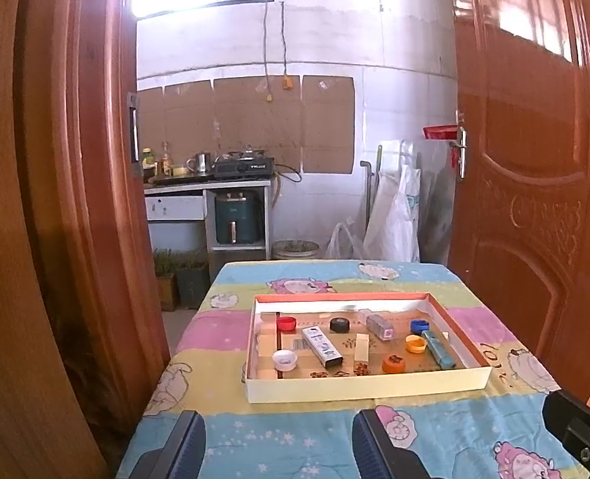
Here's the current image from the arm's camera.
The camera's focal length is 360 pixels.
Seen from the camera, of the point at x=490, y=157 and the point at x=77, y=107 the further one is the point at x=490, y=157.
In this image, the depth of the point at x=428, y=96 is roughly 221.5 centimetres.
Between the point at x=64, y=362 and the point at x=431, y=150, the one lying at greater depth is the point at x=431, y=150.
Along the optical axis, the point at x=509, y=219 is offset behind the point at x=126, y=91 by 55.6 centimetres.
